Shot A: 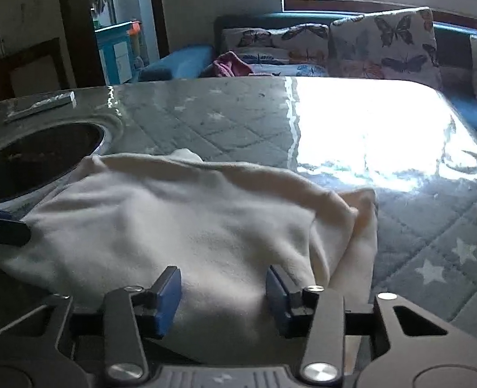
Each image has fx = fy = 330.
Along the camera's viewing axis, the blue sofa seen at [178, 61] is 57 inches out.
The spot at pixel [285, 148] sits 14 inches from the camera.
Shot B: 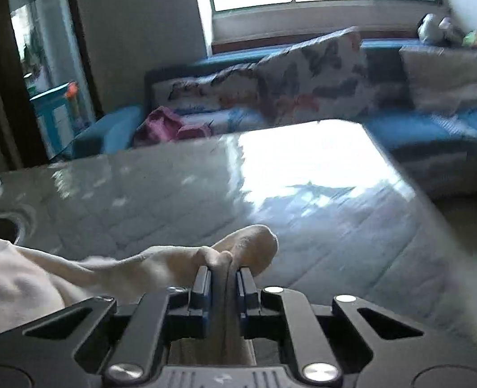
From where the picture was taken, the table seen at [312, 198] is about 14 inches away.
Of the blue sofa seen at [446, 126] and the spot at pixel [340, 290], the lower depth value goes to the spot at pixel [340, 290].
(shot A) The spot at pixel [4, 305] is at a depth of 7 inches.
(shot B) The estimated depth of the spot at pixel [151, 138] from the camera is 59 inches.
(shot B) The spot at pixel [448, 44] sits 66 inches from the camera.
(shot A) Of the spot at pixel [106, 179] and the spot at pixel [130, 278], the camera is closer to the spot at pixel [130, 278].
